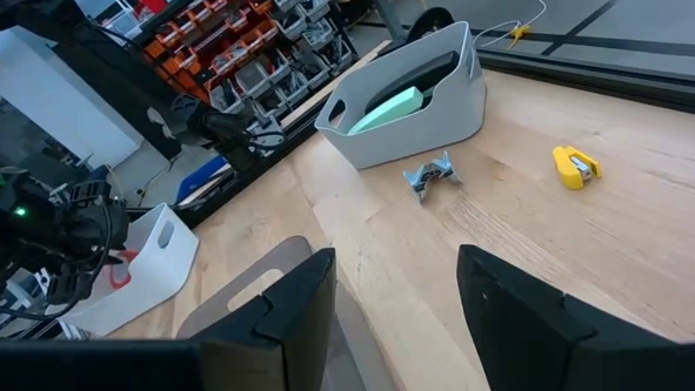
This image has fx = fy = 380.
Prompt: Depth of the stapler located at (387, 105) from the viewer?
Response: Its depth is about 47.2 cm.

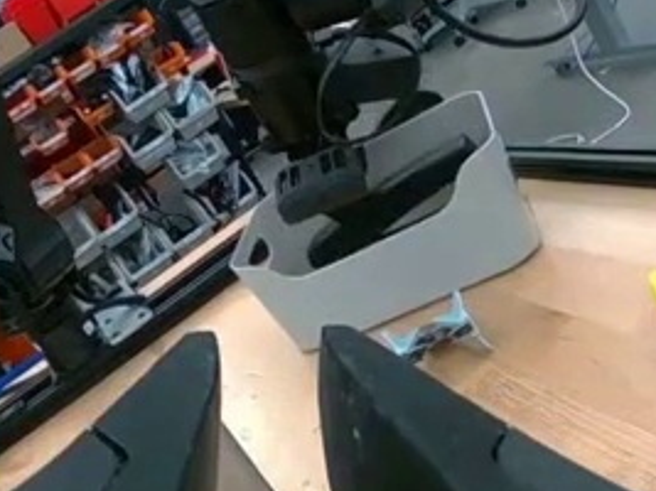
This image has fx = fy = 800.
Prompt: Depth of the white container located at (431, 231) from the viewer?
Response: Its depth is about 50.8 cm.

